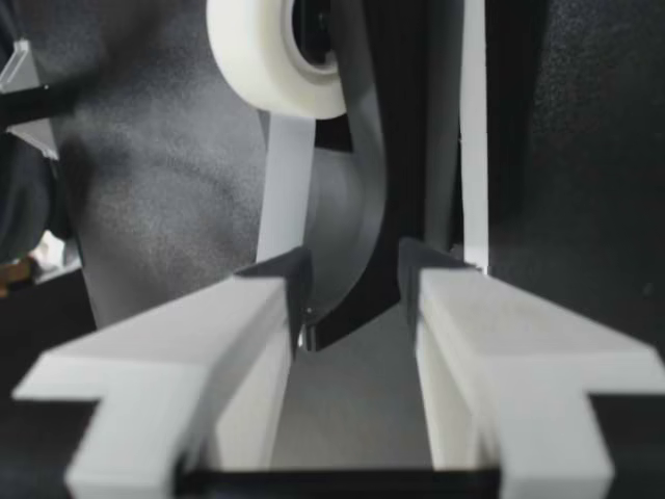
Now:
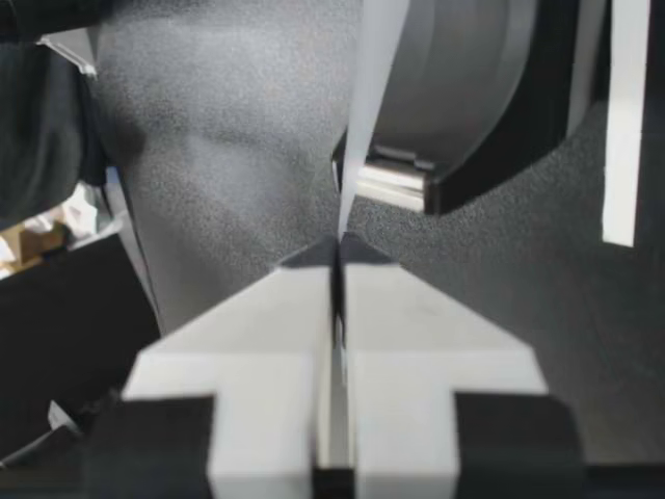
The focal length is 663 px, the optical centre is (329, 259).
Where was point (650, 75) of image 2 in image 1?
[492, 228]
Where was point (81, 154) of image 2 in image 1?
[46, 210]
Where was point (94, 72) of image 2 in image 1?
[55, 156]
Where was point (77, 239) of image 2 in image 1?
[44, 272]
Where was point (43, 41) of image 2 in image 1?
[9, 130]
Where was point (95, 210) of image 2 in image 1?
[62, 243]
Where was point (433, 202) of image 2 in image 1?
[311, 340]
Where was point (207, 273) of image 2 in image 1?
hidden
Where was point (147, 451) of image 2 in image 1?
on the gripper
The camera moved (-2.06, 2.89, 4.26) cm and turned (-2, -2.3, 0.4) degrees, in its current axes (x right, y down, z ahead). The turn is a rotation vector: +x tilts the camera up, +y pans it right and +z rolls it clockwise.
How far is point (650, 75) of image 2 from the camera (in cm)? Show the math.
Same point in image 1: (492, 228)
Lens distortion: small
Without the rotation = (492, 228) rotated by (2, 2.3, -0.4) degrees = (521, 203)
Shift in x = 521 - 650 = -129 px
Pixels from centre = 521 - 329 = 192 px
Depth = (focal length * move right - pixels from centre * move ahead) / shift = (663 * (-2.06) - 192 * 4.26) / (-129) = (-1365.78 - 817.92) / (-129) = -2183.7 / (-129) = 16.9 cm
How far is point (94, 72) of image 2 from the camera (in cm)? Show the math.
Same point in image 1: (55, 156)
Lens distortion: small
Without the rotation = (55, 156) rotated by (2, 2.3, -0.4) degrees = (83, 136)
Shift in y = 136 - 72 = 64 px
Pixels from centre = 136 - 259 = -123 px
Depth = (focal length * move down - pixels from centre * move ahead) / shift = (663 * 2.89 - (-123) * 4.26) / 64 = (1916.07 - (-523.98)) / 64 = 2440.05 / 64 = 38.1 cm
